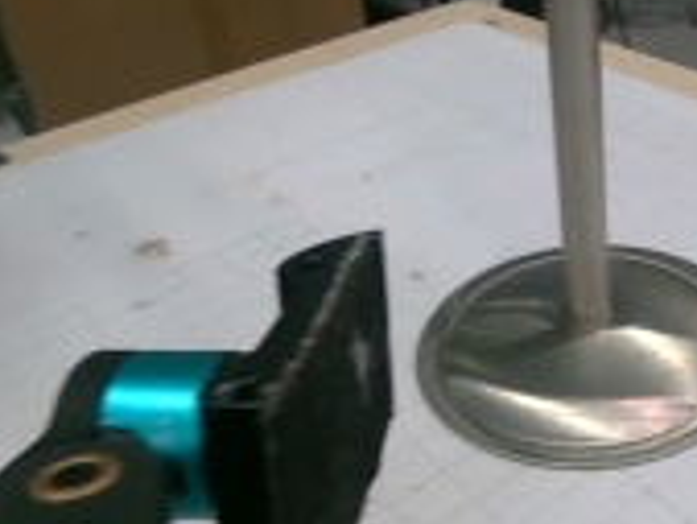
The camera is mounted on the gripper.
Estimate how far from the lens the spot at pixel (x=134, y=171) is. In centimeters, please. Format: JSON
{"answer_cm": 61.2}
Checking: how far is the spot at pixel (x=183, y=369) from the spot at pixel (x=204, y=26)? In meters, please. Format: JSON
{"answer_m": 2.057}
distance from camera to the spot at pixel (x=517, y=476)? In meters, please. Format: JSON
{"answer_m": 0.321}
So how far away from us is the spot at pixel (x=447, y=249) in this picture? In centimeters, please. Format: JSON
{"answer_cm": 46.2}
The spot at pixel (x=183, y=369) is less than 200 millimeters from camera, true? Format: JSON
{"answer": true}
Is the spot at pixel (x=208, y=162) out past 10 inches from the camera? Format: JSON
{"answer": true}
